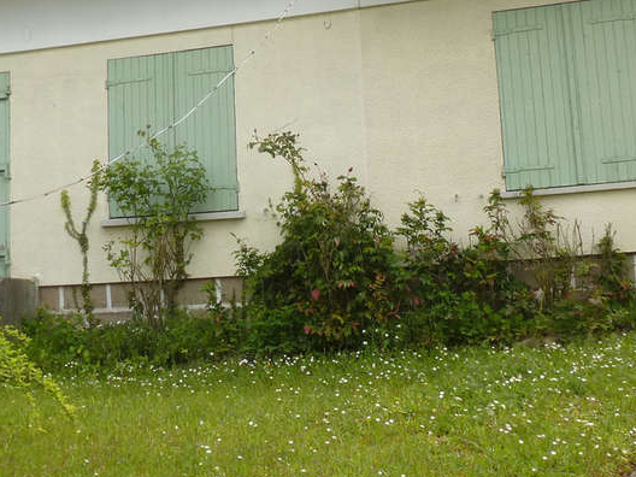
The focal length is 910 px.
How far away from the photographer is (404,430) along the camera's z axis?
17.9ft

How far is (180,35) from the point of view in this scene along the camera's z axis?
9260 millimetres

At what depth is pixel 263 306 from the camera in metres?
8.44

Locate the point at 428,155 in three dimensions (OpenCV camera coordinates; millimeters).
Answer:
(1034, -785, 8687)

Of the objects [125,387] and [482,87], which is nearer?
[125,387]

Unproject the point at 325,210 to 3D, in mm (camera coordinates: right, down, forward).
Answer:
(64, -258, 8242)

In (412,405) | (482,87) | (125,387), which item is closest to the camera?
(412,405)

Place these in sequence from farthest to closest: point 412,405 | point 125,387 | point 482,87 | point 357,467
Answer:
1. point 482,87
2. point 125,387
3. point 412,405
4. point 357,467

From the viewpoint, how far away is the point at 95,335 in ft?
28.6

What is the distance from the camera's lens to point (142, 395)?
268 inches

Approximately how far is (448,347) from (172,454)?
3.69 m

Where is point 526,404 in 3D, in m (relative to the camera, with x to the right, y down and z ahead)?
(1.28, 1.02, 5.80)

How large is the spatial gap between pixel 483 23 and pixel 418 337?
3.04 metres

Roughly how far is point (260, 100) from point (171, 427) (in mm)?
4278

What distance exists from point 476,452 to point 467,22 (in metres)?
4.96

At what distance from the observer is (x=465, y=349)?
7.73m

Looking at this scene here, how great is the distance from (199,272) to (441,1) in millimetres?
3522

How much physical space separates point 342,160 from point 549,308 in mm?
2334

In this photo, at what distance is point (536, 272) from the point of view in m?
8.25

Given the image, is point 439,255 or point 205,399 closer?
point 205,399

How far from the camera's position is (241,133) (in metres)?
9.03

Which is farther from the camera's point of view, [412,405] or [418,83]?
[418,83]

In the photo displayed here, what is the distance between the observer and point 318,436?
5336mm
